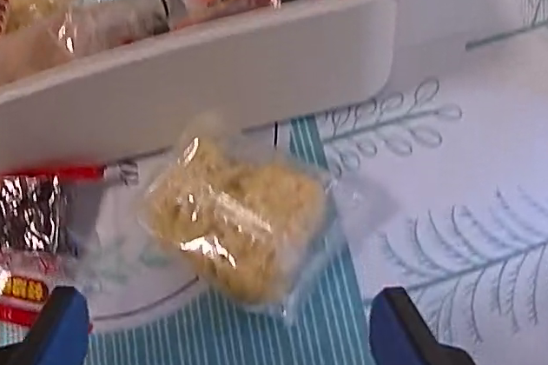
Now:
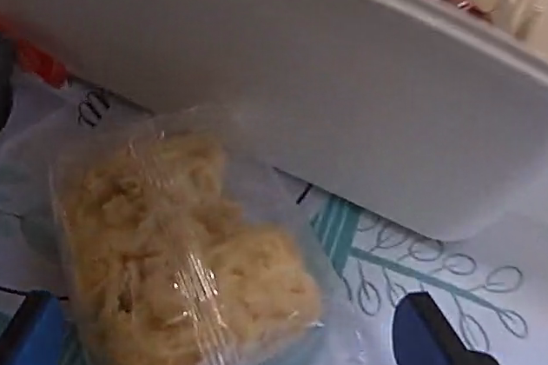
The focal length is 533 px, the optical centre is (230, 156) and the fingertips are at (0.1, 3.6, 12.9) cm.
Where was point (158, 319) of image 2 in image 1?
[243, 251]
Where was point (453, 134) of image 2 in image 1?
[316, 56]
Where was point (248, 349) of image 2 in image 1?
[296, 232]
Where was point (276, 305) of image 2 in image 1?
[295, 202]
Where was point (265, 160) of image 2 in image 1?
[238, 132]
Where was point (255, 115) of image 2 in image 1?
[216, 112]
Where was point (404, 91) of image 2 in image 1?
[275, 57]
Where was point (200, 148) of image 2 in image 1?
[202, 152]
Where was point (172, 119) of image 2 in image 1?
[177, 148]
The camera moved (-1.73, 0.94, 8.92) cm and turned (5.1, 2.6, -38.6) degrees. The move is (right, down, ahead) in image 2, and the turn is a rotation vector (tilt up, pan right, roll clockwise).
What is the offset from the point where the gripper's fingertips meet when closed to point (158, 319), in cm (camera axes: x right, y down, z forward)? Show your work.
Match in image 1: (243, 251)
Lens distortion: too large to triangulate
Estimated depth ≈ 11.7 cm
Right of the camera = (x - centre x) * depth / focal length = (158 - 230) * 11.7 / 533 = -1.6 cm
Down from the camera = (y - centre y) * depth / focal length = (319 - 156) * 11.7 / 533 = 3.6 cm
From the fingertips = (right, down, depth) - fingertips = (-1.6, 3.6, 11.7) - (0.1, 3.6, 12.9) = (-1.7, 0.0, -1.2) cm
Between the fingers? yes
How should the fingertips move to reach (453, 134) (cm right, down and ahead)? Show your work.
Match in image 1: (316, 56)
Lens distortion: significant, but it mostly cancels in the depth
Without the rotation = (316, 56) rotated by (-5.1, -2.6, 38.6) degrees = (320, 168)
Parallax in x = 320 - 453 = -133 px
Pixels from centre = 320 - 230 = 90 px
Depth = (focal length * move right - pixels from centre * move ahead) / parallax = (533 * (-1.73) - 90 * 8.92) / (-133) = (-922.09 - 802.8) / (-133) = -1724.89 / (-133) = 13.0 cm
Right of the camera ≈ 5.8 cm
Down from the camera ≈ -0.6 cm
From the fingertips = (right, down, depth) - fingertips = (5.8, -0.6, 13.0) - (0.1, 3.6, 12.9) = (5.7, -4.2, 0.1) cm
Between the fingers? no
